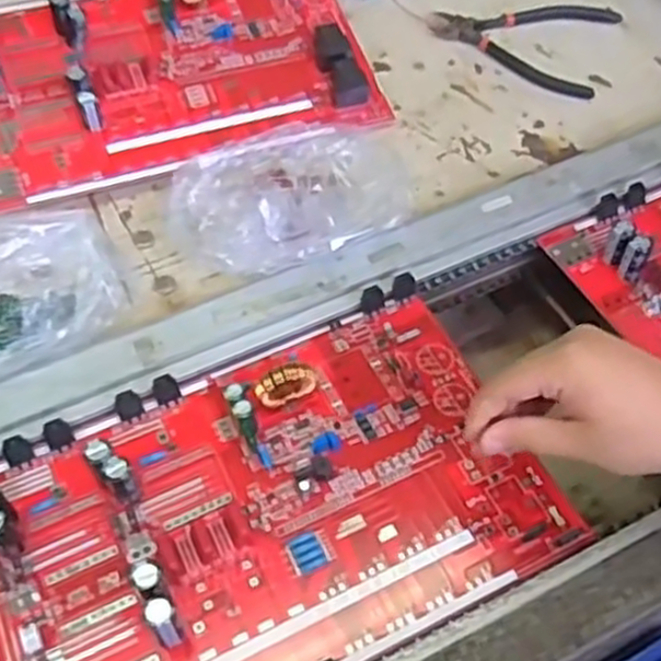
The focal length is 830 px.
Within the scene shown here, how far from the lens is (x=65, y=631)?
0.428 m

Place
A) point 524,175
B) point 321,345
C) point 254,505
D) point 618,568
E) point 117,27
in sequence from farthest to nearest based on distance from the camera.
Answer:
point 117,27, point 524,175, point 321,345, point 254,505, point 618,568

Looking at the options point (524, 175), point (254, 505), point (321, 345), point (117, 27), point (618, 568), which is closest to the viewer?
point (618, 568)

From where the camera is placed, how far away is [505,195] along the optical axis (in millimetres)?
596

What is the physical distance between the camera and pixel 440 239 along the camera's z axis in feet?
1.873

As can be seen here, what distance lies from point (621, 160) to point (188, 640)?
450mm

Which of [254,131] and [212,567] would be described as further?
[254,131]

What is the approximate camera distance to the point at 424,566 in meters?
0.442

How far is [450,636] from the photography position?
0.409 metres

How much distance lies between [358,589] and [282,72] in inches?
16.62

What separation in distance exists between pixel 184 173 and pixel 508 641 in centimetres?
36.9

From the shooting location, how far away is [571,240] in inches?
22.94

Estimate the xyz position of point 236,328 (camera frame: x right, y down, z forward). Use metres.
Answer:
(-0.059, -0.001, 0.532)

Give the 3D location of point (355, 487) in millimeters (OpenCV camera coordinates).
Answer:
(14, 89, 471)

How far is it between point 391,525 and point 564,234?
10.08 inches

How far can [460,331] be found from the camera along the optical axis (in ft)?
2.149

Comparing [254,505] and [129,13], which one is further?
[129,13]

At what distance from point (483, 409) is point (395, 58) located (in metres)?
0.399

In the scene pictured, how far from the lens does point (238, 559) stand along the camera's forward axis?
1.467 ft

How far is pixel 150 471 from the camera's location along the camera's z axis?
1.580ft

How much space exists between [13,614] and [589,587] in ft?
0.973

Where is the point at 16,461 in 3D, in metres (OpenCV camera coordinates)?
(-0.180, 0.075, 0.481)

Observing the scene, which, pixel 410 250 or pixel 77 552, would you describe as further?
pixel 410 250
